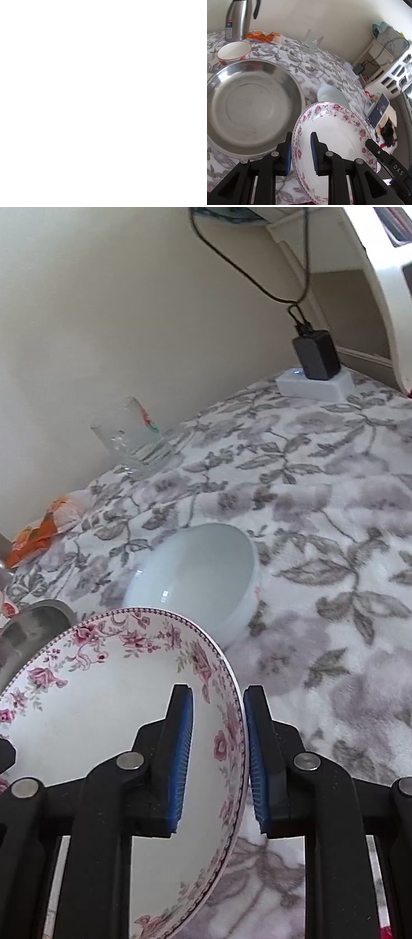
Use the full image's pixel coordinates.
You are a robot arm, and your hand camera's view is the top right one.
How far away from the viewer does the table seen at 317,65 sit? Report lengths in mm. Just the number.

422

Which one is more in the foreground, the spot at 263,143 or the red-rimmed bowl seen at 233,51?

spot at 263,143

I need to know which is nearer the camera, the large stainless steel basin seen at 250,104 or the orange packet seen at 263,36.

large stainless steel basin

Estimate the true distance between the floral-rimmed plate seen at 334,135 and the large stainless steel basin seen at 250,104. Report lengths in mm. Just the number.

182

